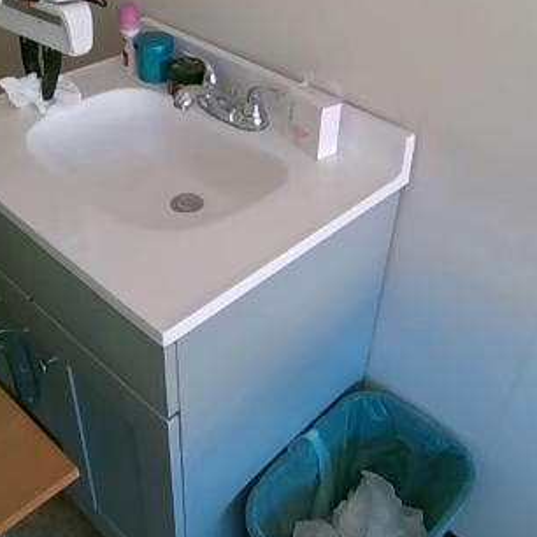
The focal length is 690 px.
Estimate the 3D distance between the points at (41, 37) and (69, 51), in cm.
6.4
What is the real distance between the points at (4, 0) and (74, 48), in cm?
16.5
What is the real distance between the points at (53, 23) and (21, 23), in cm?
7.7
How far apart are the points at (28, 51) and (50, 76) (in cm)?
5.8
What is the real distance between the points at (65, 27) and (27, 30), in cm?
10.2
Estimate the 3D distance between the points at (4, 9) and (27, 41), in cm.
5.9
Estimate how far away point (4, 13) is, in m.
1.08
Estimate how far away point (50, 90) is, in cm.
109.5
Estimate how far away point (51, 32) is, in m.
1.02
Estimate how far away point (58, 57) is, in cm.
107.0
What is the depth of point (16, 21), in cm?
106.6
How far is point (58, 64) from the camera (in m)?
1.08
